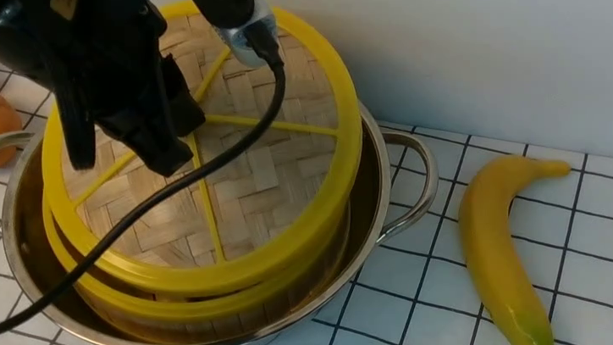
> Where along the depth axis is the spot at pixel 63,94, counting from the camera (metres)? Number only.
0.356
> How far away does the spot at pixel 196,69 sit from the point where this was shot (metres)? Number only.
0.538
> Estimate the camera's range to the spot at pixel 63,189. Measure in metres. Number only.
0.511
